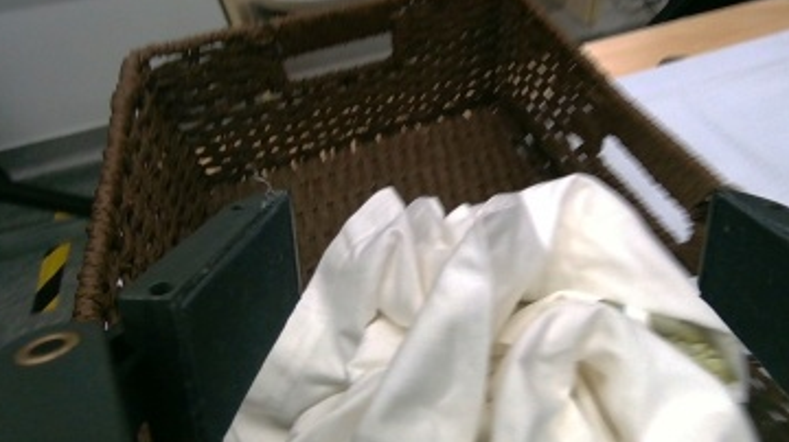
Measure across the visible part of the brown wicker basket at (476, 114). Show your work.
Real span ≈ 27.7 cm
Edge pixels: (103, 166), (642, 117)
Span in pixels = sqrt((642 - 103)^2 + (166 - 117)^2) = 541 px
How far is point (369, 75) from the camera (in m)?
0.368
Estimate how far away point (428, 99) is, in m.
0.401
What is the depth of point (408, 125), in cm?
40.8
